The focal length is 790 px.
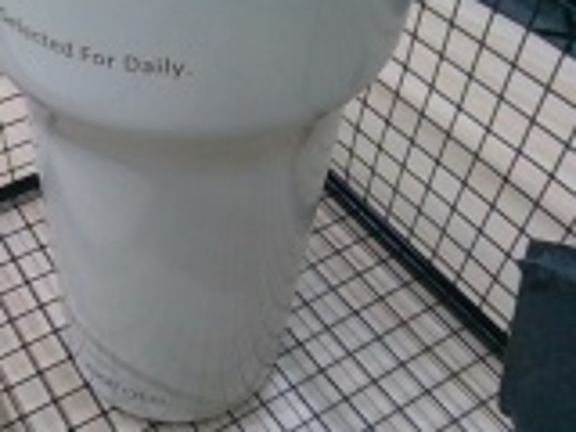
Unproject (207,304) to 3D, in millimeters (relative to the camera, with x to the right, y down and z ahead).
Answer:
(-22, 24, 214)

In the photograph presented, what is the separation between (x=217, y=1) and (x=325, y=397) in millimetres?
189

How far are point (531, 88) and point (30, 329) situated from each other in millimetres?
273

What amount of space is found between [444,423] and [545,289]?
20.8cm

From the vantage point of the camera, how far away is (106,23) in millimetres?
134

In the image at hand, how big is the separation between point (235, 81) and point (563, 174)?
10.60 inches

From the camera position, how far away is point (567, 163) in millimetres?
388

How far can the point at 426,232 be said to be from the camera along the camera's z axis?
1.150ft

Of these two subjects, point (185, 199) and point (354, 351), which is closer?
point (185, 199)

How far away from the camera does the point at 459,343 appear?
315mm

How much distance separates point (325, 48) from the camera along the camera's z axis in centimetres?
14.9

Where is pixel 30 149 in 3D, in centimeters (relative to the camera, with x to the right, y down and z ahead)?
(-12.1, -3.2, 35.5)

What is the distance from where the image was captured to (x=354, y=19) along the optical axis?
0.490ft

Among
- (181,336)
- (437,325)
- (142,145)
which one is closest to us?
(142,145)

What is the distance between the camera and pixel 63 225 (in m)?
0.204

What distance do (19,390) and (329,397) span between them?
0.366 ft

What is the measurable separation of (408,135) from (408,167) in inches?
0.86

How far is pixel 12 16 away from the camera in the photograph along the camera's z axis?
0.142 m

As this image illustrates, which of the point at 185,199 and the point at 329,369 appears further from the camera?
the point at 329,369

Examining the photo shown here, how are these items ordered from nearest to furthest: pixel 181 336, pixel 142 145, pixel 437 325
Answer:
pixel 142 145 → pixel 181 336 → pixel 437 325

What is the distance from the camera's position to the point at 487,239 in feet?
1.135

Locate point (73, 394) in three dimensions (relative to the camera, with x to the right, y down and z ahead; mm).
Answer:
(-77, 65, 275)

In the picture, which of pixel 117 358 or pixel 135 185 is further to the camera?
pixel 117 358
